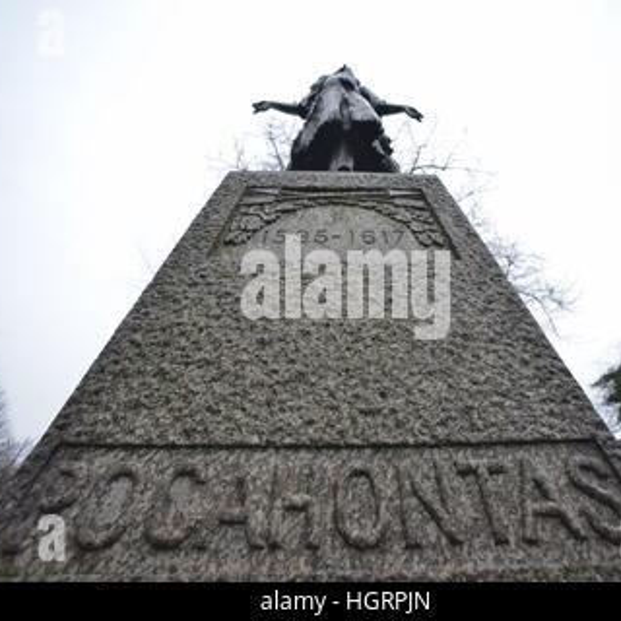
the bronze statue at (340, 127) depth from viewpoint (m): 3.49
